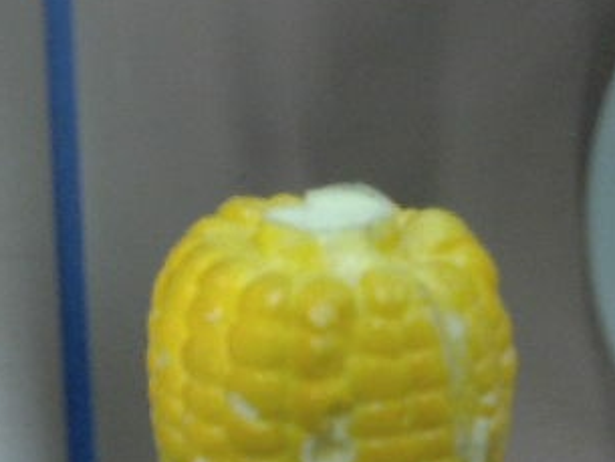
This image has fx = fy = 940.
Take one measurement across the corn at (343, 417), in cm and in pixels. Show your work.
Physical span ≈ 4.8 cm
Opposite edges: (152, 417), (509, 417)
Span in the image = 509 − 152 = 357 px
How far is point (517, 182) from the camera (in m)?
0.333
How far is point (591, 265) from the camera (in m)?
0.337
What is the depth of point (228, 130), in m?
0.322
